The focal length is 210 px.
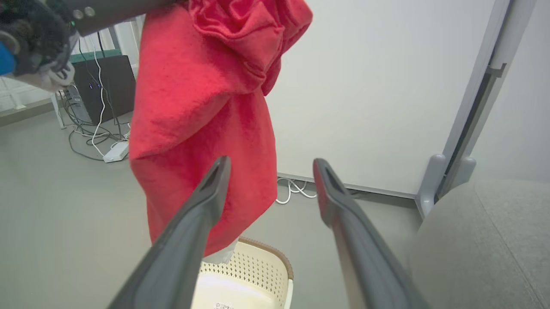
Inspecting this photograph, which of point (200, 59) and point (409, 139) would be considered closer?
point (200, 59)

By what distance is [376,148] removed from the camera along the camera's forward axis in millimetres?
674

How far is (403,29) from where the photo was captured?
0.51 m

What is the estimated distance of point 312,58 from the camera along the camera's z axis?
23.81 inches

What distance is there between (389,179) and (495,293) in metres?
0.52

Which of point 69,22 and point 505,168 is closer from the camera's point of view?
point 69,22

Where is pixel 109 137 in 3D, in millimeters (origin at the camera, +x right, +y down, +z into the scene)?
(-1102, -103, 1383)

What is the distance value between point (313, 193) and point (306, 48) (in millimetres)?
532

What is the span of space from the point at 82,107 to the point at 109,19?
74.74 inches

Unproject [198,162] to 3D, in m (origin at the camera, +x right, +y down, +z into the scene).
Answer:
(-0.056, 0.007, 0.156)

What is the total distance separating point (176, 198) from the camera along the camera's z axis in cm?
14.3

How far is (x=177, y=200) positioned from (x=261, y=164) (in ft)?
0.26

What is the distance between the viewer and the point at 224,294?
20.30 inches

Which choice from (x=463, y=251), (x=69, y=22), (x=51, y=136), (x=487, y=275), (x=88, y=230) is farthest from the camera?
(x=51, y=136)

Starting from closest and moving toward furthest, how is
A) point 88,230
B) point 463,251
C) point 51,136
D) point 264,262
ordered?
1. point 463,251
2. point 264,262
3. point 88,230
4. point 51,136

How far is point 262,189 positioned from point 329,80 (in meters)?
0.51

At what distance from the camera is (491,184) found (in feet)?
1.13

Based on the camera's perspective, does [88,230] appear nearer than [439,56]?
No

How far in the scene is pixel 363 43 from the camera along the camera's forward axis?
1.796ft

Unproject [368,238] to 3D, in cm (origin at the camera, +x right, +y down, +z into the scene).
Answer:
(2.9, 2.7, 6.4)

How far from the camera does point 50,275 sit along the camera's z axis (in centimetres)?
57.6

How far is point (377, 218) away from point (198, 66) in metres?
0.78

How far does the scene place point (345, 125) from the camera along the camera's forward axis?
669 millimetres
